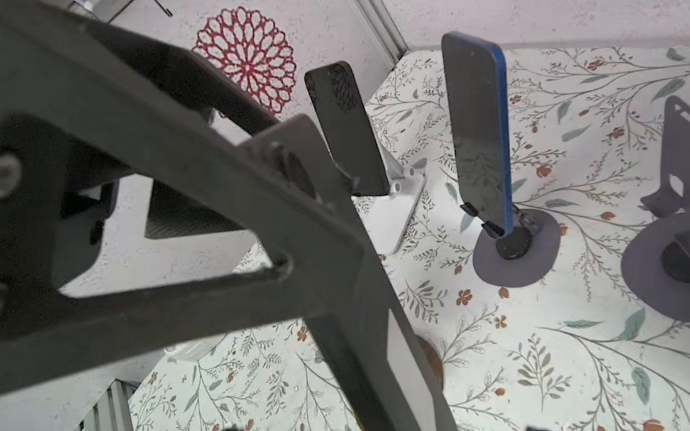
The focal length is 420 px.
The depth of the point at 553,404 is 29.8 cm.
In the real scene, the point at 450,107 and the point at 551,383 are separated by 21.6 cm, point to point.
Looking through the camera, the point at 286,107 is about 76.3 cm away.
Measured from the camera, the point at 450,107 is 33.7 cm away.
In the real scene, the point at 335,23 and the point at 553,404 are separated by 67.7 cm, point to point.
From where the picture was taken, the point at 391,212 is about 52.7 cm away.
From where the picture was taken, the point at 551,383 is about 30.7 cm away.
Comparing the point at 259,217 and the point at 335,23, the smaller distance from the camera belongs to the point at 259,217.
